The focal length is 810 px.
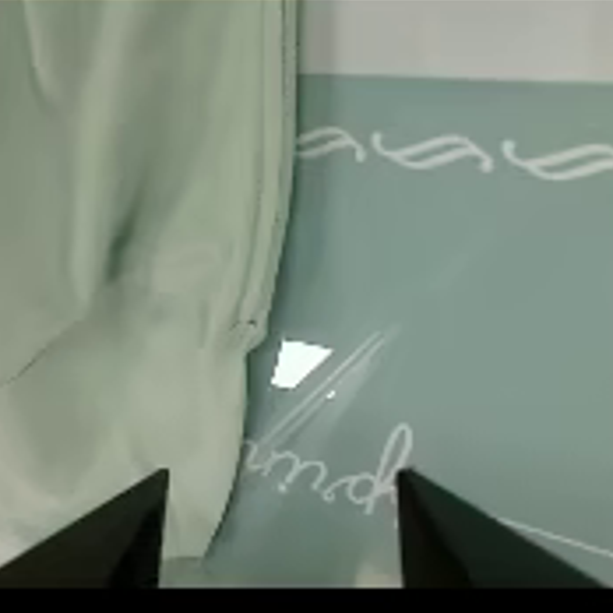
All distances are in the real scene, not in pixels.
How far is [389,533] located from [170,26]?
198 mm

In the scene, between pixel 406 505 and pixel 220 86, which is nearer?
pixel 406 505

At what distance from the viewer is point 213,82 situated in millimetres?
256

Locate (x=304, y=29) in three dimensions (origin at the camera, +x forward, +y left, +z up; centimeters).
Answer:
(23.4, 0.1, 7.9)

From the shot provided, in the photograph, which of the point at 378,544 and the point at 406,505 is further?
the point at 378,544

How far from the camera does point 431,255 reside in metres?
0.244

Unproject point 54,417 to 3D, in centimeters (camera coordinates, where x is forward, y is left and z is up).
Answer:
(35.2, 11.2, -4.9)

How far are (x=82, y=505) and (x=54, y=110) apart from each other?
18.7 cm

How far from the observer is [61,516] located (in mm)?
380

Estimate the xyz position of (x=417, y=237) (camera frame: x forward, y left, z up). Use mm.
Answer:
(244, -33, 21)

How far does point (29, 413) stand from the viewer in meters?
0.349

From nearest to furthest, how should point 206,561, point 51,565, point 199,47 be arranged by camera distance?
point 51,565 → point 199,47 → point 206,561

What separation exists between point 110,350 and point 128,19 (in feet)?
0.454

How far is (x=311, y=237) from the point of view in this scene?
265 mm

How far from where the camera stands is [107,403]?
351mm

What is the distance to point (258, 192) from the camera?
26.3 centimetres

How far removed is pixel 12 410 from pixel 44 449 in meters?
0.025

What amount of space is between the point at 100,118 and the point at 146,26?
3.9 cm

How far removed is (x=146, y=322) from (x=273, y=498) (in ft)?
0.300

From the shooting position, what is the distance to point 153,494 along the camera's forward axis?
175mm

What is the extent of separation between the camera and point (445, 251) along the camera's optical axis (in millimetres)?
241

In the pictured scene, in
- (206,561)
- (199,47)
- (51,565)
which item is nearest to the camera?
(51,565)

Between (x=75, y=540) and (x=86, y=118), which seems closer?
(x=75, y=540)
